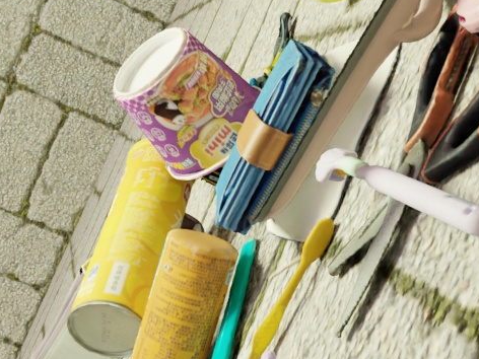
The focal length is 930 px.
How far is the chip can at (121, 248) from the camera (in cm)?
83.8
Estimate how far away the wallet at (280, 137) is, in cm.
66.3
